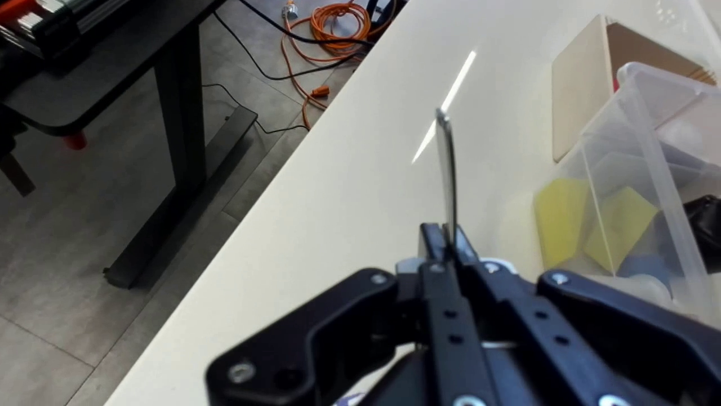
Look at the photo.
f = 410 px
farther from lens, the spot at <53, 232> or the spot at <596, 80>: the spot at <53, 232>
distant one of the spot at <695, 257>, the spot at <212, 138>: the spot at <212, 138>
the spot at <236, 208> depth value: 45.5 in
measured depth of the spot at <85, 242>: 39.4 in
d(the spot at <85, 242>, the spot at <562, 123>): 42.2 in
